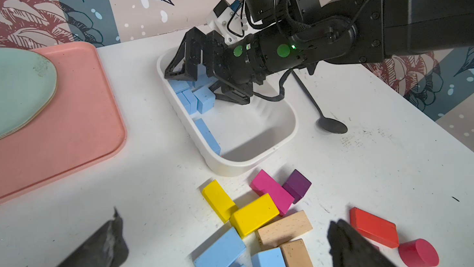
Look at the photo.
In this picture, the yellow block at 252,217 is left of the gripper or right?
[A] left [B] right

[B] right

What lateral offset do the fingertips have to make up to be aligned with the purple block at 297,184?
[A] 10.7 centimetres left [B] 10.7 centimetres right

[B] 10.7 centimetres right

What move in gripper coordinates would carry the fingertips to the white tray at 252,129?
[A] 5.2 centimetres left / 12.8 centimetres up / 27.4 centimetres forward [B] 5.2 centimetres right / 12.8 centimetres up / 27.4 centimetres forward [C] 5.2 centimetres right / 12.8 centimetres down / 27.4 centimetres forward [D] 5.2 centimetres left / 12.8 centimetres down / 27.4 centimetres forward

[C] 5.2 centimetres right / 12.8 centimetres down / 27.4 centimetres forward

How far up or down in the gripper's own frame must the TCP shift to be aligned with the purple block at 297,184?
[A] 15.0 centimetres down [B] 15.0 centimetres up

[A] 15.0 centimetres down

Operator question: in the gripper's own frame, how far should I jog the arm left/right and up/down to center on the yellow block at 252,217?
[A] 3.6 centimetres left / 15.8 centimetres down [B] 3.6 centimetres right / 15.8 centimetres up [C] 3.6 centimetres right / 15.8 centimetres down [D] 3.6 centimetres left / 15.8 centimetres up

[C] 3.6 centimetres right / 15.8 centimetres down

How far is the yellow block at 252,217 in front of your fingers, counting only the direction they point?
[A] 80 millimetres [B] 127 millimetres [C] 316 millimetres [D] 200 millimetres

[B] 127 millimetres

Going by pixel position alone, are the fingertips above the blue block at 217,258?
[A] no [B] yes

[B] yes

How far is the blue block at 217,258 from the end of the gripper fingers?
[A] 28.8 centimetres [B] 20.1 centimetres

[B] 20.1 centimetres

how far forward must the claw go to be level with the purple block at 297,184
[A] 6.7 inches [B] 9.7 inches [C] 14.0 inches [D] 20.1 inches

[A] 6.7 inches

